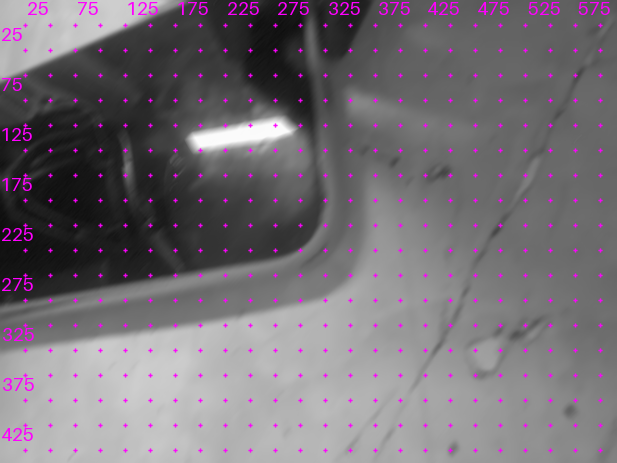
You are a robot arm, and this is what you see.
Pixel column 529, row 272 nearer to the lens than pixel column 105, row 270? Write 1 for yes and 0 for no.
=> 1
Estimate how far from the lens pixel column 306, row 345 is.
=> about 8.9cm
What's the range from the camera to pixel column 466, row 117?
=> about 8.6cm
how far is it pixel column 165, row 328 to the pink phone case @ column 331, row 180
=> about 5.8cm
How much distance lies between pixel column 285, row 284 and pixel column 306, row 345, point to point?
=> about 1.4cm
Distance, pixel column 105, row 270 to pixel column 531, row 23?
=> about 11.2cm
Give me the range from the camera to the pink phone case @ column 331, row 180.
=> about 8.9cm
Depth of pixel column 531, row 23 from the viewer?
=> about 8.5cm
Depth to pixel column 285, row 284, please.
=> about 9.3cm
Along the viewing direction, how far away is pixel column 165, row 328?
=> about 10.4cm
